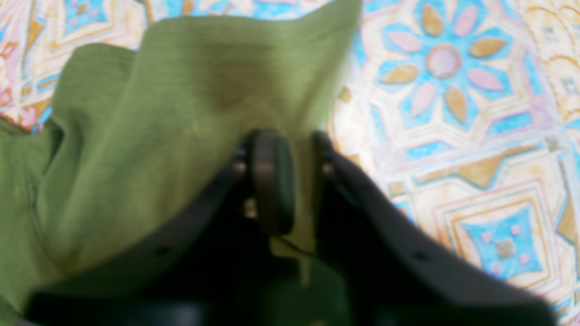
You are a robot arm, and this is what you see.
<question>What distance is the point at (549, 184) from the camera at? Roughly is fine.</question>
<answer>100mm</answer>
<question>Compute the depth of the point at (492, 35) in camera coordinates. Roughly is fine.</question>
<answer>110mm</answer>
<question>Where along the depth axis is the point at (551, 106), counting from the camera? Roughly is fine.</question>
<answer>104mm</answer>
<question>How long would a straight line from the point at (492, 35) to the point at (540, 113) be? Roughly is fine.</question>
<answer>40mm</answer>
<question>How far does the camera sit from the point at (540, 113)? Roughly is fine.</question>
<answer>104mm</answer>
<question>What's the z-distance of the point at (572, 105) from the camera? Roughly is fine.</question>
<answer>103mm</answer>
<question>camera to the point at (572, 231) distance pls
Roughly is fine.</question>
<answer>98mm</answer>
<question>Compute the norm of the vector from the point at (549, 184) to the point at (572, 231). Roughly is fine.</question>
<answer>20mm</answer>
